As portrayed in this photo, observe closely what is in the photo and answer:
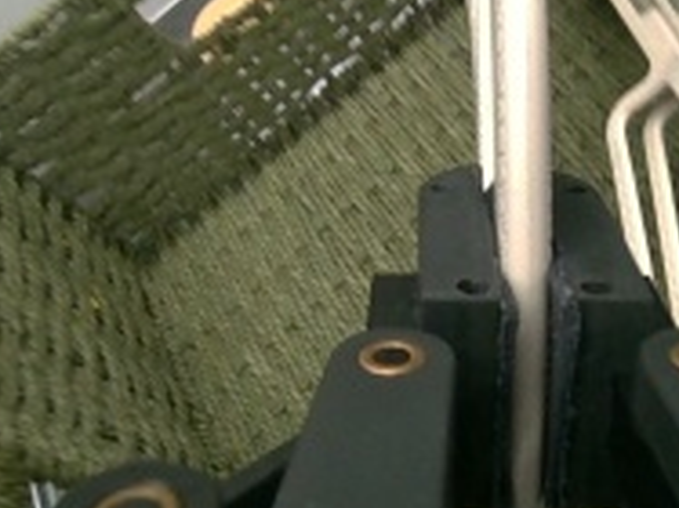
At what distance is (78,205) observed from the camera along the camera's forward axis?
341 millimetres

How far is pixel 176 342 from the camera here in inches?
13.65

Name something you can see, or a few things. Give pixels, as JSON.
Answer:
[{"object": "cream hanger", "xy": [517, 27]}]

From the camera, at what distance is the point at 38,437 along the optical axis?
8.78 inches

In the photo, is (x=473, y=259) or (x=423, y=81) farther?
(x=423, y=81)

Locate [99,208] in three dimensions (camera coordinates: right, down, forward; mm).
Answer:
(-101, -20, 348)

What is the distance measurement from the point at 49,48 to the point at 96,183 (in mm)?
64

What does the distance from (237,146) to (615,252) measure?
0.290 meters

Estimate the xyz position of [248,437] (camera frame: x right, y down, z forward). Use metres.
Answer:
(-0.033, 0.068, 0.309)

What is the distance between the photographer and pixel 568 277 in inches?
3.23

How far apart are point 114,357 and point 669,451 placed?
25.2cm

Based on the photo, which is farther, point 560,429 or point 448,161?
point 448,161

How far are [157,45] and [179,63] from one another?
0.013 metres

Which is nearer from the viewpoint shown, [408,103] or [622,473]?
[622,473]

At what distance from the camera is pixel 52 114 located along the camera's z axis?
0.311m

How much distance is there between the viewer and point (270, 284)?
1.100ft

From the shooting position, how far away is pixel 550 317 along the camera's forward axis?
3.34 inches

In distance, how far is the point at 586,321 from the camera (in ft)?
0.258
